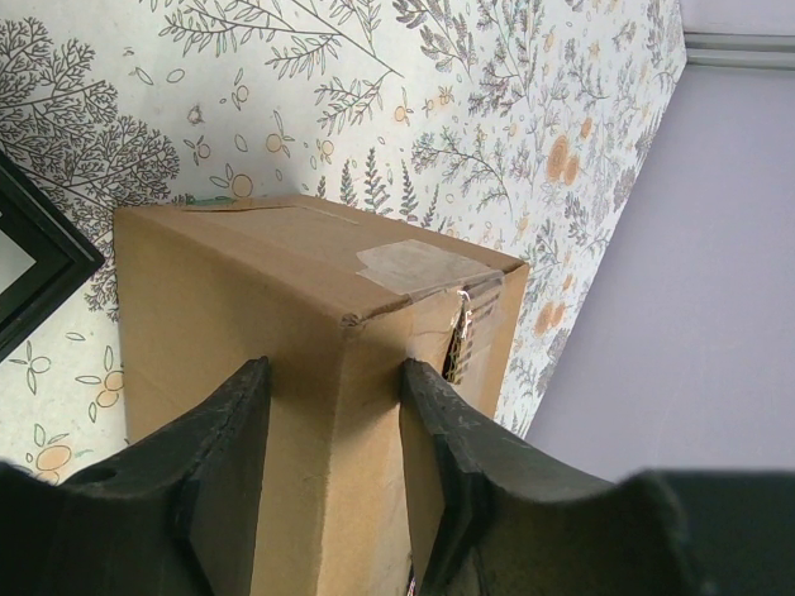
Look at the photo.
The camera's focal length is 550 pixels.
Q: lateral offset of the box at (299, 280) from the end effector's fingertips.
1.0 centimetres left
How far does the hand need to go straight ahead to be even with the box?
Approximately 1.2 centimetres
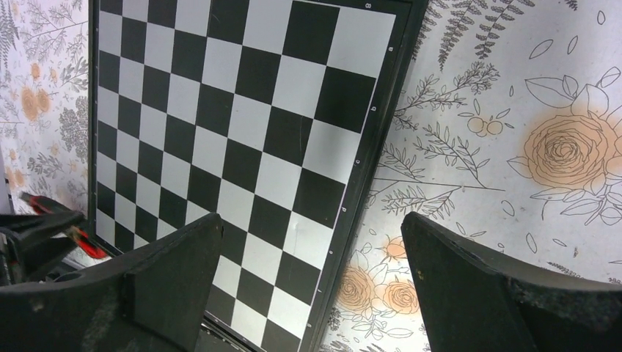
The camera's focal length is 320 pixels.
Q: lateral offset of the chessboard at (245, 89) from the end effector's fingertips.
5.2 centimetres left
How far does the hand need to go straight ahead to be even with the chessboard?
Approximately 12.5 centimetres
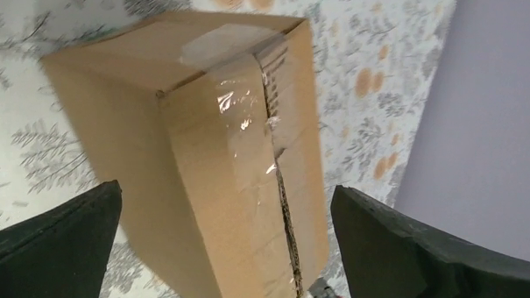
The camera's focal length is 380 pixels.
Q: lateral offset of the box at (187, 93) from the end effector's fingertips.
1.4 centimetres left
How far does the hand need to go straight ahead to be even with the box?
Approximately 2.3 centimetres
